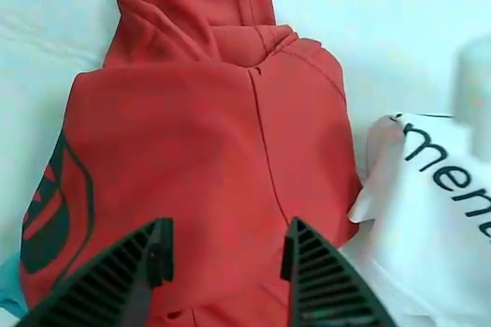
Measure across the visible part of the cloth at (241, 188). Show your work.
Actual size ≈ 15.3 cm
Edge pixels: (68, 105), (346, 239)
Size in the image = √((346 − 68)² + (239 − 105)²) = 309 px
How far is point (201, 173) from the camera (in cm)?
17.2
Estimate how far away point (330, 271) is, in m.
0.10
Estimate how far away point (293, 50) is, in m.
0.20
